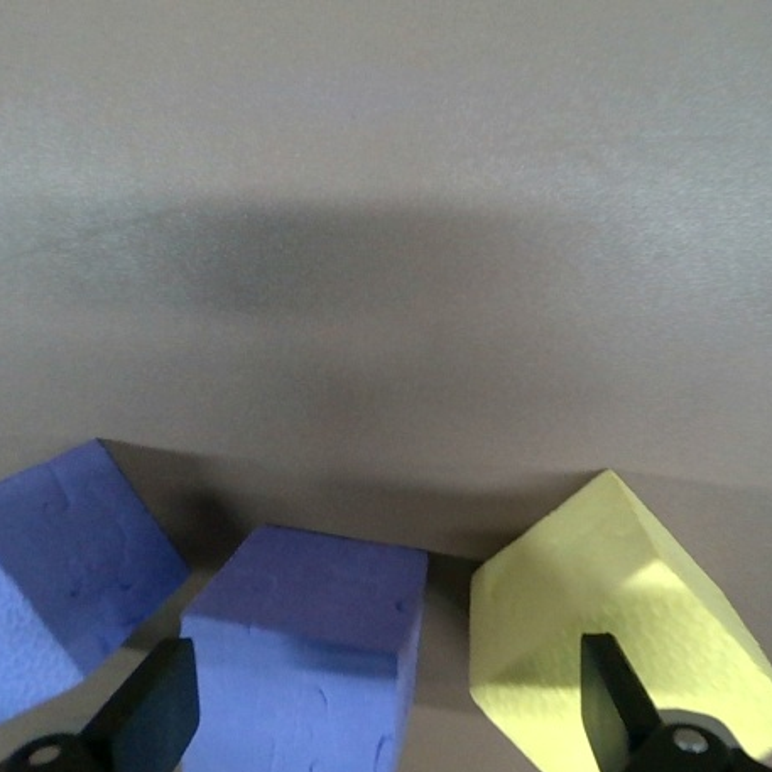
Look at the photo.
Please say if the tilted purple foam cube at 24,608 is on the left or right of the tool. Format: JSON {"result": "left"}
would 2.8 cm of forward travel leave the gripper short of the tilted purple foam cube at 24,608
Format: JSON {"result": false}
